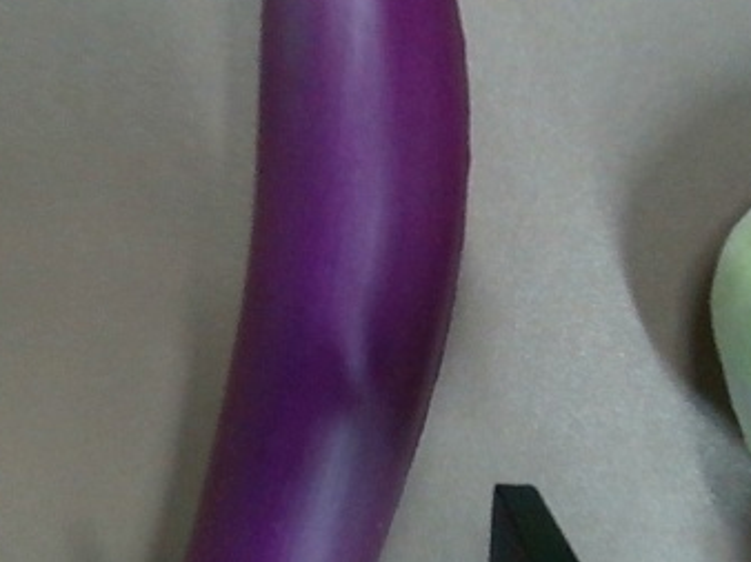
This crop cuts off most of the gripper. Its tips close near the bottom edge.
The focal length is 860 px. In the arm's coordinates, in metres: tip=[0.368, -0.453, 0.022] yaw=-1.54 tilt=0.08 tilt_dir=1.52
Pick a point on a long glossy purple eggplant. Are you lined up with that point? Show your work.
Long glossy purple eggplant: at (363, 103)
Going straight down, the gripper lands at: (239, 550)
Gap right in the picture ≈ 0.024 m
Gap up in the picture ≈ 0.083 m
Picture right, in the arm's axes = (cos(yaw), sin(yaw)) = (cos(-1.54), sin(-1.54)) = (0.031, -1.000)
Picture up, in the arm's axes = (-sin(yaw), cos(yaw)) = (1.000, 0.031)
Move = gap right · picture right + gap up · picture up = 0.024 · (0.031, -1.000) + 0.083 · (1.000, 0.031) = (0.084, -0.021) m
New position = tip + move = (0.368, -0.453) + (0.084, -0.021) = (0.452, -0.474) m
Length of the move = √(0.084² + (-0.021)²) = 0.087 m
Lined up (within 0.02 m)? 0.087 ≥ 0.02, so no
